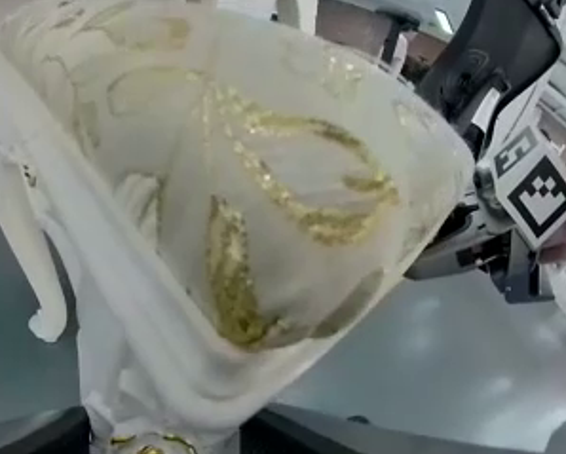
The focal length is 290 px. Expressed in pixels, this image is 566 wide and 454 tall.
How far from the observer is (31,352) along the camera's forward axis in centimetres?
27.5

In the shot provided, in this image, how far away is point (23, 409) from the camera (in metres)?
0.217

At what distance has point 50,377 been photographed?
271 millimetres

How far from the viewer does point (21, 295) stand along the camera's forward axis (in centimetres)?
32.7
